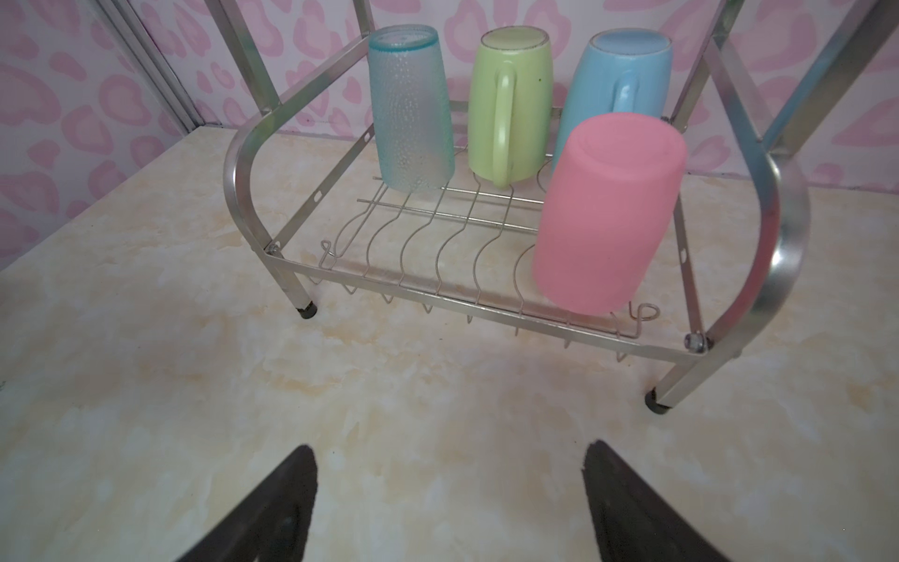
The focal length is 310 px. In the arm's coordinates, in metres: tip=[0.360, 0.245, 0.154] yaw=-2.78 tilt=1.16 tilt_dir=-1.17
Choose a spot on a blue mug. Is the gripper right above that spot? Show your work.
Blue mug: at (622, 75)
Spot straight below the gripper: (466, 514)
Error right in the picture ≈ 0.129 m
Error up in the picture ≈ 0.226 m
Picture right, in the arm's axes = (cos(yaw), sin(yaw)) = (cos(-2.78), sin(-2.78)) = (-0.935, -0.354)
Picture up, in the arm's axes = (-sin(yaw), cos(yaw)) = (0.354, -0.935)
Move = error right × picture right + error up × picture up = 0.129 × (-0.935, -0.354) + 0.226 × (0.354, -0.935) = (-0.041, -0.257) m
Goal = tip + move = (0.360, 0.245) + (-0.041, -0.257) = (0.319, -0.012) m
Length of the move = √((-0.041)² + (-0.257)²) = 0.260 m
Lined up (within 0.02 m)? 0.260 ≥ 0.02, so no
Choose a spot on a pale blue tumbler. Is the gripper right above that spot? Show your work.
Pale blue tumbler: at (410, 96)
Spot straight below the gripper: (466, 514)
Error right in the picture ≈ -0.027 m
Error up in the picture ≈ 0.254 m
Picture right, in the arm's axes = (cos(yaw), sin(yaw)) = (cos(-2.78), sin(-2.78)) = (-0.935, -0.354)
Picture up, in the arm's axes = (-sin(yaw), cos(yaw)) = (0.354, -0.935)
Move = error right × picture right + error up × picture up = -0.027 × (-0.935, -0.354) + 0.254 × (0.354, -0.935) = (0.115, -0.228) m
Goal = tip + move = (0.360, 0.245) + (0.115, -0.228) = (0.475, 0.017) m
Length of the move = √(0.115² + (-0.228)²) = 0.255 m
Lined up (within 0.02 m)? 0.255 ≥ 0.02, so no
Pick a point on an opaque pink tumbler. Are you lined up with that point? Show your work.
Opaque pink tumbler: at (619, 170)
Spot straight below the gripper: (466, 514)
Error right in the picture ≈ 0.088 m
Error up in the picture ≈ 0.116 m
Picture right, in the arm's axes = (cos(yaw), sin(yaw)) = (cos(-2.78), sin(-2.78)) = (-0.935, -0.354)
Picture up, in the arm's axes = (-sin(yaw), cos(yaw)) = (0.354, -0.935)
Move = error right × picture right + error up × picture up = 0.088 × (-0.935, -0.354) + 0.116 × (0.354, -0.935) = (-0.041, -0.140) m
Goal = tip + move = (0.360, 0.245) + (-0.041, -0.140) = (0.319, 0.105) m
Length of the move = √((-0.041)² + (-0.140)²) = 0.146 m
Lined up (within 0.02 m)? 0.146 ≥ 0.02, so no
